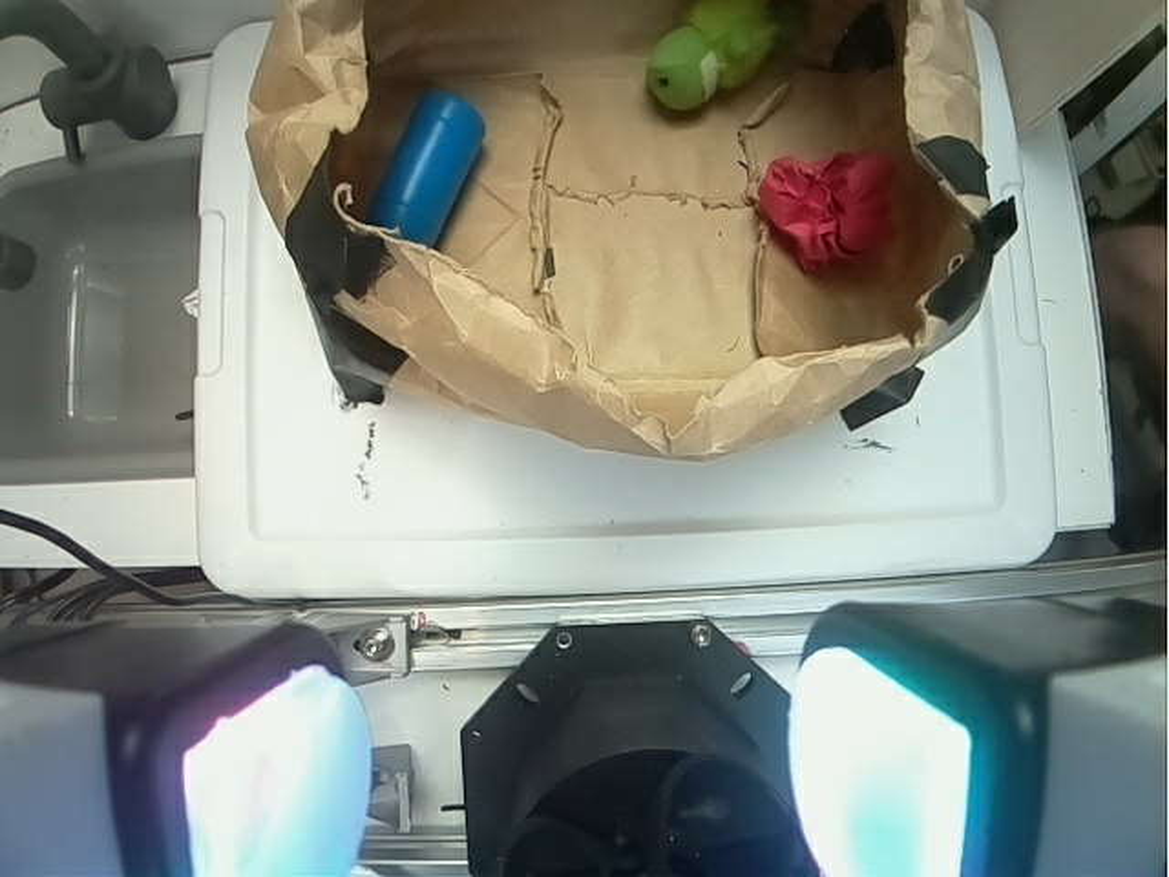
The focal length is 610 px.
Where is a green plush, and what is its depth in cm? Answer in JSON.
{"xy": [727, 37], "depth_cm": 25.9}
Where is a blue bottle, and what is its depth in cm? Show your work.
Location: (444, 136)
Opposite edges: (397, 152), (464, 183)
Size in the image = √((464 − 397)² + (183 − 152)²) = 74 px
Real size ≈ 3.2 cm
Depth = focal length × real size / size in the image = 610 × 3.2 / 74 = 26.4 cm
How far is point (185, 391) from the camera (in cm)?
30.2
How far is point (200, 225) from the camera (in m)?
0.299
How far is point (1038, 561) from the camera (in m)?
0.282
